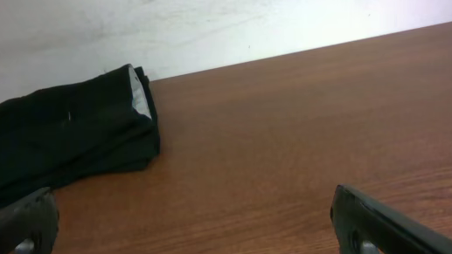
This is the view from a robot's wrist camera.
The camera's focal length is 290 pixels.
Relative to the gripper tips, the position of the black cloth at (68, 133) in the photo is higher.
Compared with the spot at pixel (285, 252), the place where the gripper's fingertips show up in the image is higher.
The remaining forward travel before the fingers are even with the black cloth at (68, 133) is 27.1 centimeters.
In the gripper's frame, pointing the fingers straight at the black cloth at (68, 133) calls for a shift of 18.3 centimeters to the left and 14.5 centimeters down.
